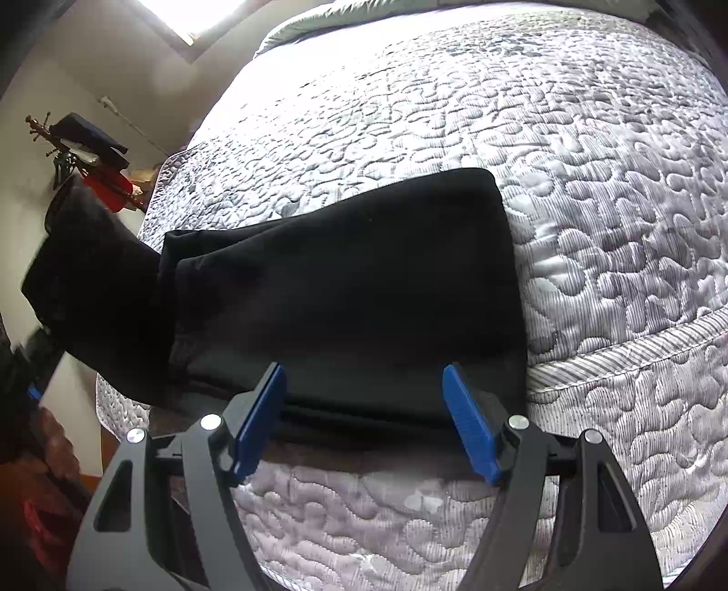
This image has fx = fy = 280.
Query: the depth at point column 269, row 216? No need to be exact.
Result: 0.26 meters
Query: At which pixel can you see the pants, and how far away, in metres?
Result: column 345, row 282, 0.16 meters
